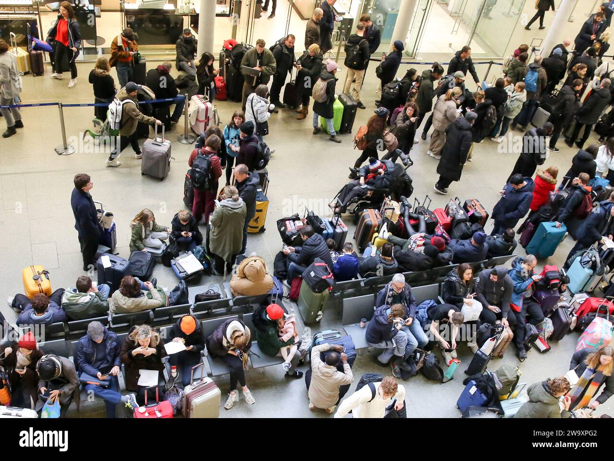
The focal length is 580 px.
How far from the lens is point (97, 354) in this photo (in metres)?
6.42

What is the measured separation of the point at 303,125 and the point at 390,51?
387cm

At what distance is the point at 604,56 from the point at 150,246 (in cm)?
1376

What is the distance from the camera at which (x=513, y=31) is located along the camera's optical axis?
16.4 meters

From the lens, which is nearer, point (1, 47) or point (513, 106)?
point (1, 47)

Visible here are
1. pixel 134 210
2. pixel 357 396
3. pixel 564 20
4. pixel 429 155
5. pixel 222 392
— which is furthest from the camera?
pixel 564 20

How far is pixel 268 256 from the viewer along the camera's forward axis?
9.14 metres

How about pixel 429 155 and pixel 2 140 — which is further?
pixel 429 155

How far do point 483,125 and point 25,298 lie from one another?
9001mm

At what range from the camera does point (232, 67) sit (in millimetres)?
12269

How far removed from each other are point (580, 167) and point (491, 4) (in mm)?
8068

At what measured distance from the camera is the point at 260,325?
23.1ft

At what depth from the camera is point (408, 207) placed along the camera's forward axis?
9.58m

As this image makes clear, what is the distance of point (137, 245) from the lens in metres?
8.33

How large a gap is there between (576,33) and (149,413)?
60.9 feet

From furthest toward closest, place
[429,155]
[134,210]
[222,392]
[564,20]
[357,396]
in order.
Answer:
[564,20], [429,155], [134,210], [222,392], [357,396]

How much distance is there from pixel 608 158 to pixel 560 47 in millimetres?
4207

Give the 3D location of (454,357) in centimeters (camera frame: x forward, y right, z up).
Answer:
(789, 200, -171)

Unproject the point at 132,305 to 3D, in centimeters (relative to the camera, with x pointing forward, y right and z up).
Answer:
(687, -205, -88)

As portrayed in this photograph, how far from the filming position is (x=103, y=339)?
6.43 meters

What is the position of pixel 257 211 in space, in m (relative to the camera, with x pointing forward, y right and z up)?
(9.17, -0.78, 0.30)

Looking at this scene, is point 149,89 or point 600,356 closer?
point 600,356
